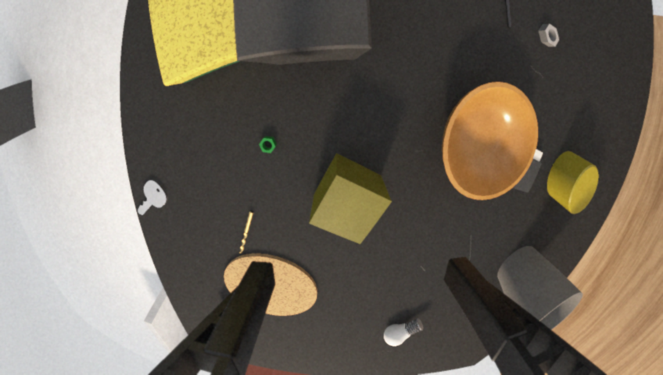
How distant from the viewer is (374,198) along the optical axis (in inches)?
5.20

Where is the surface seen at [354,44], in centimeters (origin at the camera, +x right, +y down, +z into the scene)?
(0.7, -4.5, 6.6)

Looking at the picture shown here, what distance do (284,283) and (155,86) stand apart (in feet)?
0.675

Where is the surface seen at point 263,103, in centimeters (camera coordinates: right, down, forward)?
(-4.4, -5.4, 14.2)

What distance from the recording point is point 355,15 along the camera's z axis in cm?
6.1

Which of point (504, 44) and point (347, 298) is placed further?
point (347, 298)

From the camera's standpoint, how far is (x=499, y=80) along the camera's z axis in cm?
12.8

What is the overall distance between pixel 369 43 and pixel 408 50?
0.259 feet

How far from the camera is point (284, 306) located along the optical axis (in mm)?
233

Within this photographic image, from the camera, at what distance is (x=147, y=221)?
7.52 inches

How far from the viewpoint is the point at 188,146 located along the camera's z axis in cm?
15.5

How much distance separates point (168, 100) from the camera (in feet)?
0.454

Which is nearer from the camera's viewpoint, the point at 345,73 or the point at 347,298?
the point at 345,73

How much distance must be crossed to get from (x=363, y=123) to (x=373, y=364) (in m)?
0.392

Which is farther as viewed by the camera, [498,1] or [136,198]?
[136,198]

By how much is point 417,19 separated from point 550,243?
29.2 cm

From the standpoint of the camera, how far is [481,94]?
4.78 inches
